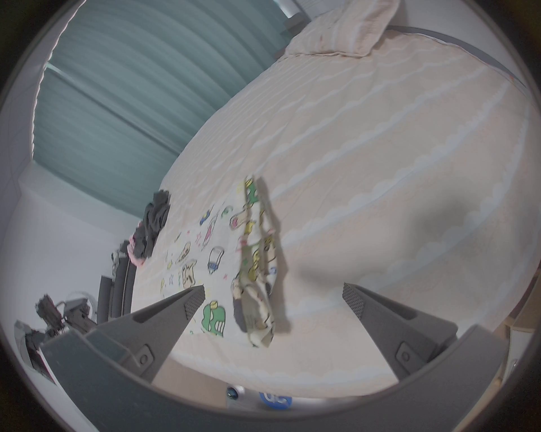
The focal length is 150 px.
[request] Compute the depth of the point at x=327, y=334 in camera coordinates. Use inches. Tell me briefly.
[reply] The camera is separated from the point at x=327, y=334 by 4.1 in.
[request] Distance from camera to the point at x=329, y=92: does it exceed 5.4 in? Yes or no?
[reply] Yes.
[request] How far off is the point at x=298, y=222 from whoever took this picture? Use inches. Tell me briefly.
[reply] From the lens, the point at x=298, y=222 is about 6.7 in away.
